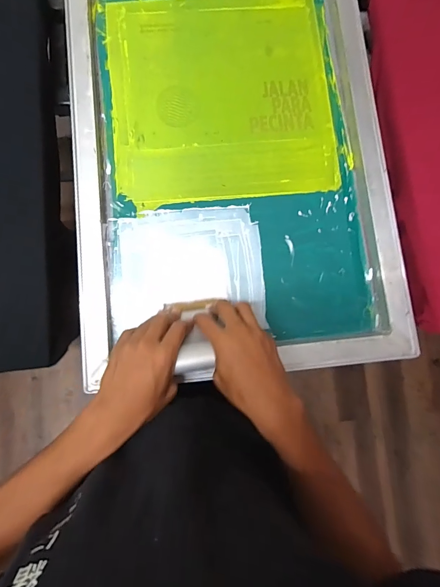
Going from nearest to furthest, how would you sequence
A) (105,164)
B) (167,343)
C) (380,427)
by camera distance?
(167,343)
(105,164)
(380,427)

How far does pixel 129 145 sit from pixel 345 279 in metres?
0.39

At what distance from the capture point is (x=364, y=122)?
513 mm

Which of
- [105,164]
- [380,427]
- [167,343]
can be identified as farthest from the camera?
[380,427]

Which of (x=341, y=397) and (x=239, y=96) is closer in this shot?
(x=239, y=96)

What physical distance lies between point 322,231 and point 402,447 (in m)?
1.28

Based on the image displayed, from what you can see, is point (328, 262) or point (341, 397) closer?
point (328, 262)

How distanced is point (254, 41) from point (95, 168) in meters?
0.34

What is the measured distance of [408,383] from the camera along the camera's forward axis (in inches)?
57.35

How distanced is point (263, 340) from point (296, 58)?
0.47 meters

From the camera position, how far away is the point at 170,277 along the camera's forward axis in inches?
19.98

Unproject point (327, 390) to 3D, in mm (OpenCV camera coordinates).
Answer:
(423, 376, 1452)

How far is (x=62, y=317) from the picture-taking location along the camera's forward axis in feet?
1.64

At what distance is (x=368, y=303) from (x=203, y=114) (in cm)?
39.1

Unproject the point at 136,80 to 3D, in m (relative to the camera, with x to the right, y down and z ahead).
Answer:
(-0.134, -0.345, 0.497)

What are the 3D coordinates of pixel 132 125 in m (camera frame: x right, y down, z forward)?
(-0.138, -0.266, 0.492)

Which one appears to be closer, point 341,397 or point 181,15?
point 181,15

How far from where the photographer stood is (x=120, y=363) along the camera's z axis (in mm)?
362

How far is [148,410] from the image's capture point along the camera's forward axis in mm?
357

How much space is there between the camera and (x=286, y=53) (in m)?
0.53

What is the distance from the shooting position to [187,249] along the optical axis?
505mm

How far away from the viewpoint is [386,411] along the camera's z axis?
1.45 meters

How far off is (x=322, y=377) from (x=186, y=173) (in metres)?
1.18
